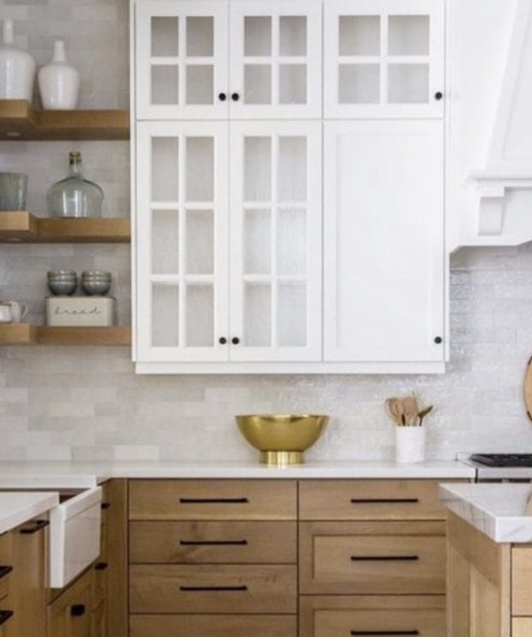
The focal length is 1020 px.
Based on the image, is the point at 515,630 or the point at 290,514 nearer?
the point at 515,630

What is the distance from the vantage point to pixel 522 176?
3756mm

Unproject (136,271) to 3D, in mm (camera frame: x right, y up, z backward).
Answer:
(-511, 184, -4005)

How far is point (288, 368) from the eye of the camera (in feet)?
13.2

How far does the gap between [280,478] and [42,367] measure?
1198mm

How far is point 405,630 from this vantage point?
373 centimetres

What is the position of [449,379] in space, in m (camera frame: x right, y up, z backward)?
(0.77, -0.26, -4.27)

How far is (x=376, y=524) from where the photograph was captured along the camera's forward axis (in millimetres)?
3749

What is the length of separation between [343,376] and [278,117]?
43.6 inches

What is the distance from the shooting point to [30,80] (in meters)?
4.11

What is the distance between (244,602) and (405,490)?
2.39 ft

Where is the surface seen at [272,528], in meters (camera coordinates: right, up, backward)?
(0.02, -0.78, -3.76)

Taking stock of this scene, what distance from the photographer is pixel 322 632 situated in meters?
3.75

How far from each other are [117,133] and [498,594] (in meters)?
2.71

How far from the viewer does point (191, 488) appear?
380 cm

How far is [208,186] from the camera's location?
13.3 feet

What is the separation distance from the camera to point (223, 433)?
4.29m

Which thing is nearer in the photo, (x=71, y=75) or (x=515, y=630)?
(x=515, y=630)

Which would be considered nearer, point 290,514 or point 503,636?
point 503,636

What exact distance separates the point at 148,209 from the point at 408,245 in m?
1.03

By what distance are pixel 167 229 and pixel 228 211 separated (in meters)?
0.26
